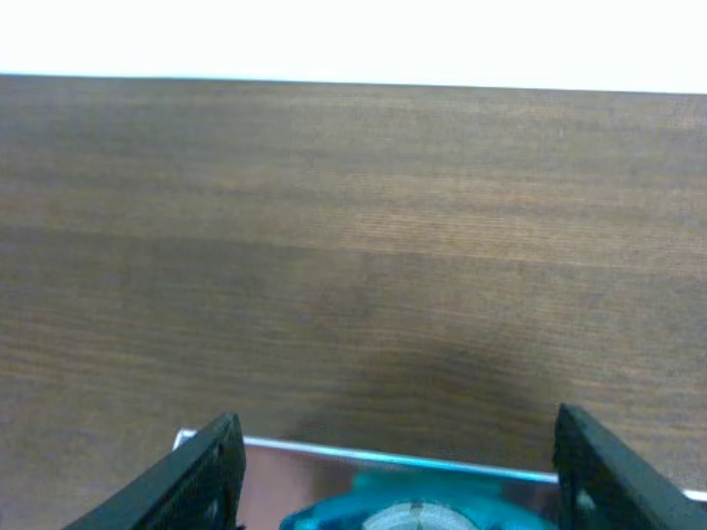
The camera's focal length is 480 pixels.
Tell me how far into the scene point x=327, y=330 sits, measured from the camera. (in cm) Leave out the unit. 28.8
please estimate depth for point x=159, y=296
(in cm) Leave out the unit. 31.6
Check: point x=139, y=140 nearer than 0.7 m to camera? Yep.
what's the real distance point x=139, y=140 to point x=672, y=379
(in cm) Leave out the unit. 39.8
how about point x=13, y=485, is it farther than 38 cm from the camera Nope.
